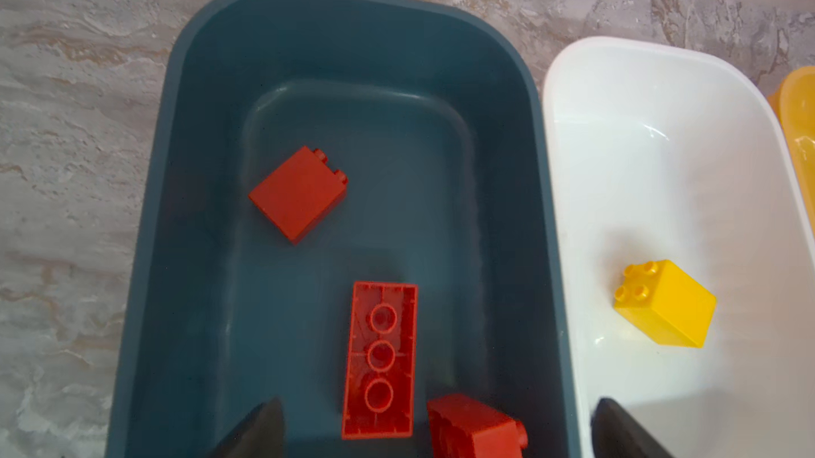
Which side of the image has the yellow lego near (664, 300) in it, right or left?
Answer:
Right
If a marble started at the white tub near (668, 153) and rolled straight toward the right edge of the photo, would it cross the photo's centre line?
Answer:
No
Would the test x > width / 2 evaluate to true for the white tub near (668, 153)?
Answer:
Yes
